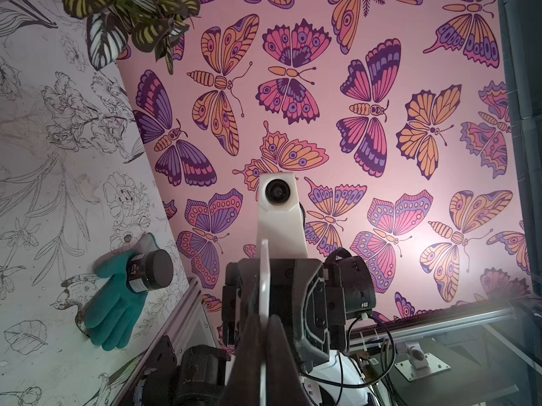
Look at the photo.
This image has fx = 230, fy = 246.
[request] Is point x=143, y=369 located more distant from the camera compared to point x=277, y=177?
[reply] Yes.
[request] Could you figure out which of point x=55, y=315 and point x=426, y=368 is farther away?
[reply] Point x=426, y=368.
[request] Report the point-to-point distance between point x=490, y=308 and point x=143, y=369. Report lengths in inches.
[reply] Around 34.5 inches.
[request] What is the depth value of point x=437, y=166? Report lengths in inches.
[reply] Around 23.4 inches.
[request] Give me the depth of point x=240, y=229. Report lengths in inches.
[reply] Around 25.5 inches.
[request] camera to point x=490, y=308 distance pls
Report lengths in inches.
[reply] Around 26.0 inches.
